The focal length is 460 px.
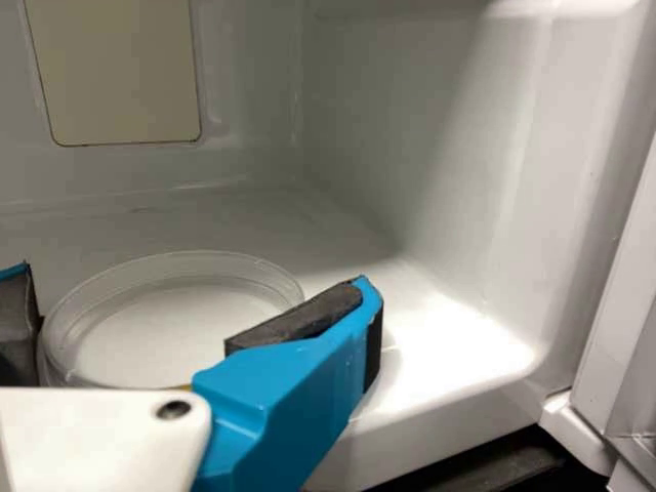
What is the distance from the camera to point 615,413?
0.179m

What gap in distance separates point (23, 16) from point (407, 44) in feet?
0.834

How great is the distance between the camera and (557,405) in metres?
0.212

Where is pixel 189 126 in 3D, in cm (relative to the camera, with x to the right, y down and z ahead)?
(-11.0, -9.5, 37.6)

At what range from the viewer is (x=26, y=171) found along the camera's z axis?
349 millimetres

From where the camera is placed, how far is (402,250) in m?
0.300

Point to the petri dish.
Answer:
[155,328]

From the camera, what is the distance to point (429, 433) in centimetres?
18.6

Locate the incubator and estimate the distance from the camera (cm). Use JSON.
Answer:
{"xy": [442, 347], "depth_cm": 21.2}

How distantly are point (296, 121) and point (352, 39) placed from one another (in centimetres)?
9.3

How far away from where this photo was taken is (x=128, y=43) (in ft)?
1.124

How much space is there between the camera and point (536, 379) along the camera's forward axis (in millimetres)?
205

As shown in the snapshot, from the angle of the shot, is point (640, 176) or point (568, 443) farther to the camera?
point (568, 443)

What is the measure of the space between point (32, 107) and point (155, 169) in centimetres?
9.4

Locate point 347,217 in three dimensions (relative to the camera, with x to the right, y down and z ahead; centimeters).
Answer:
(1.9, -2.0, 35.9)

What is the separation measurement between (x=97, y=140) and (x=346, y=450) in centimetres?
31.0

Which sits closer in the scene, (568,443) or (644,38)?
(644,38)

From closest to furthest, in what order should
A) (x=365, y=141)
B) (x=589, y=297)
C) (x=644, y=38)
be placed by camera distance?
(x=644, y=38)
(x=589, y=297)
(x=365, y=141)

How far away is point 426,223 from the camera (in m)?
0.269
